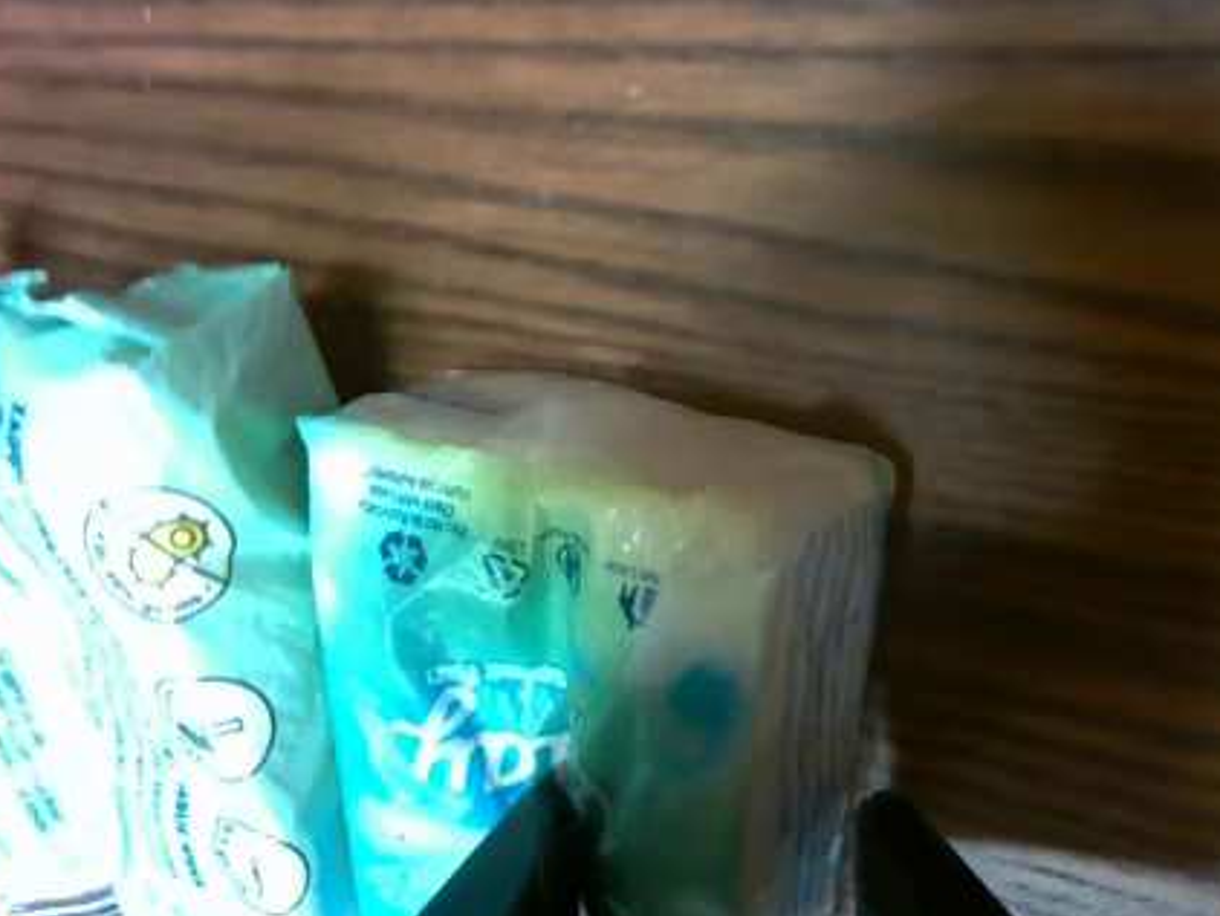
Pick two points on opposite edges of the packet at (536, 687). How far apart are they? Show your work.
Real size ≈ 5.3 cm
Edge pixels: (328, 659), (858, 731)
Apparent size = √((858 − 328)² + (731 − 659)²) = 535 px
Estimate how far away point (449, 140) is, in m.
0.097
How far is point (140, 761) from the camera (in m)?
0.104
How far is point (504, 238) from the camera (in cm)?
9.8
